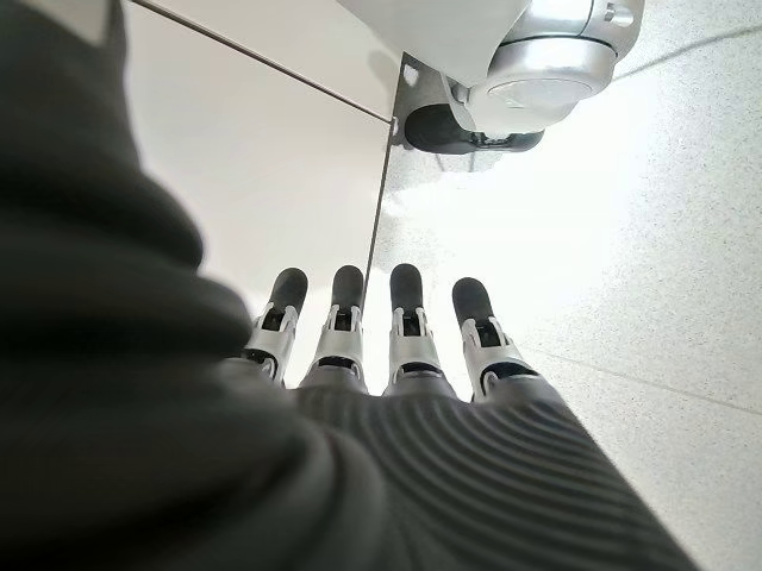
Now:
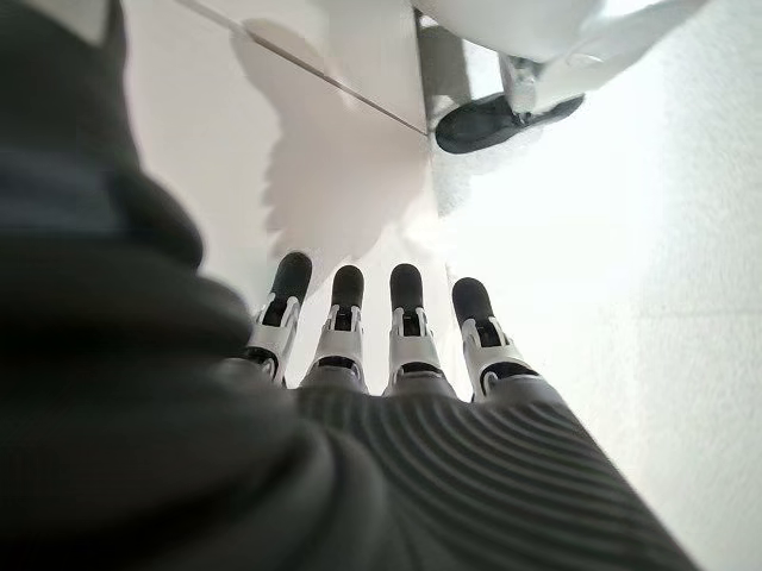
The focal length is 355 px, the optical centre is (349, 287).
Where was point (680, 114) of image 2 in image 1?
[619, 180]
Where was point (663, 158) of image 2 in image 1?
[590, 215]
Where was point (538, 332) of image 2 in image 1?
[440, 330]
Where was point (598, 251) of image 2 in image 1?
[510, 277]
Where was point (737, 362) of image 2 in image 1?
[584, 404]
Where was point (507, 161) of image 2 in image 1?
[464, 169]
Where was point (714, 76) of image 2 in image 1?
[662, 156]
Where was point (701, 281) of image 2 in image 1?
[580, 329]
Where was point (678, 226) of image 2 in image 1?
[579, 277]
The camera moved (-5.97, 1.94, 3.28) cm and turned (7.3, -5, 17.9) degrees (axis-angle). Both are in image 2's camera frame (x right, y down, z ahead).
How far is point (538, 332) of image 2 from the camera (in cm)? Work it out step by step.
Same point in image 1: (440, 330)
Lens distortion: small
With the camera's turn undone = (440, 330) rotated by (-7.3, 5, -17.9) degrees = (492, 341)
Shift in x = 492 − 538 = -46 px
Pixels from centre = 492 − 349 = 143 px
Depth = (focal length × move right − pixels from centre × move ahead) / shift = (355 × (-5.97) − 143 × 3.28) / (-46) = (-2119.35 − 469.04) / (-46) = -2588.39 / (-46) = 56.3 cm
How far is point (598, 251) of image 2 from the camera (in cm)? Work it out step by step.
Same point in image 1: (510, 277)
Lens distortion: small
With the camera's turn undone = (510, 277) rotated by (-7.3, 5, -17.9) degrees = (543, 266)
Shift in x = 543 − 598 = -55 px
Pixels from centre = 543 − 349 = 194 px
Depth = (focal length × move right − pixels from centre × move ahead) / shift = (355 × (-5.97) − 194 × 3.28) / (-55) = (-2119.35 − 636.32) / (-55) = -2755.67 / (-55) = 50.1 cm
